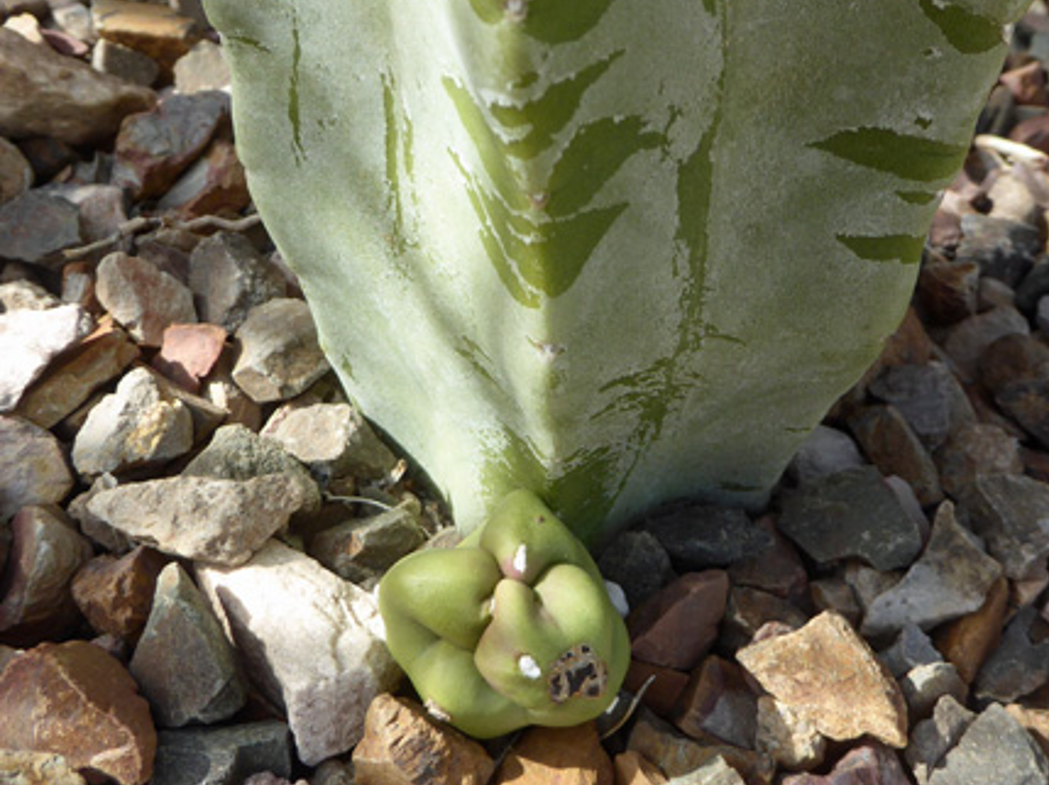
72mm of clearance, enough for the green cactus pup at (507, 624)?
yes

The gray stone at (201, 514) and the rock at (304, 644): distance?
31mm

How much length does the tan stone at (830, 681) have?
30mm

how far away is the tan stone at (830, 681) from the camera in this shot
331mm

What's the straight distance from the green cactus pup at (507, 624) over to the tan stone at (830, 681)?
64mm

